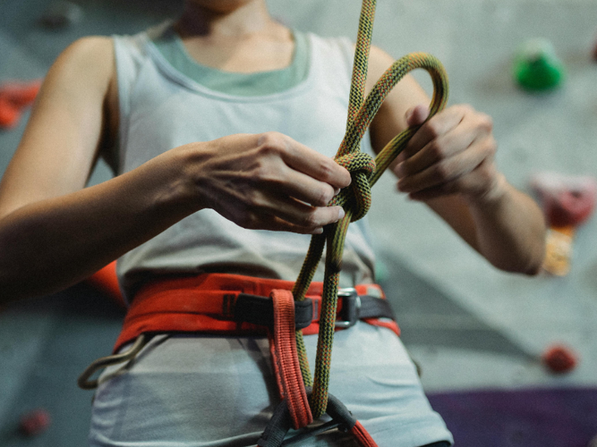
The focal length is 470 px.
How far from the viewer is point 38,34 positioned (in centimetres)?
111

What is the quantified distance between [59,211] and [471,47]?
1.10 metres

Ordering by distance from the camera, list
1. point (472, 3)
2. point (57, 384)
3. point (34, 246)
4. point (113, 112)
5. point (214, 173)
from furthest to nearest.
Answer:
point (472, 3) > point (57, 384) > point (113, 112) > point (34, 246) > point (214, 173)

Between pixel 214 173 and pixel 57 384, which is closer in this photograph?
pixel 214 173

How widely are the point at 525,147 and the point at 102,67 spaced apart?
0.98 m

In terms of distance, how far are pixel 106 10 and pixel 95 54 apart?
74 cm

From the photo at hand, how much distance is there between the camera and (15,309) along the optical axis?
1.01 metres

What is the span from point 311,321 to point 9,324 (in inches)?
34.9

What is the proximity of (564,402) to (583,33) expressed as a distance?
34.8 inches

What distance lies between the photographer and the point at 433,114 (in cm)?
43

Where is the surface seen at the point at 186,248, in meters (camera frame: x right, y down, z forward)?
(-0.11, 0.02, 0.46)

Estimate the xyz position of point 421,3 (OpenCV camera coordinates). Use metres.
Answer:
(0.31, -0.55, 1.19)

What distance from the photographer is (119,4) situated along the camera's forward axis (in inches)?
45.4

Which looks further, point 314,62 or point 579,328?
point 579,328

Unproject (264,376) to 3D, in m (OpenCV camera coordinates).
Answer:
(-0.03, 0.13, 0.41)

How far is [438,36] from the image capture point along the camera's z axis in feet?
3.88

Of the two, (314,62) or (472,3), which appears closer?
(314,62)

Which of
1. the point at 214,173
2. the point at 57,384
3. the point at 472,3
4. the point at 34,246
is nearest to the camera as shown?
the point at 214,173

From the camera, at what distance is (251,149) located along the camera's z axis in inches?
12.4

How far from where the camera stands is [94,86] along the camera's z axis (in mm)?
523

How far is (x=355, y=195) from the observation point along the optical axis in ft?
1.22

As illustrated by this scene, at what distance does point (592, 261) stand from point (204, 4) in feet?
3.33

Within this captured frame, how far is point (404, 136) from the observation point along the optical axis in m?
0.41
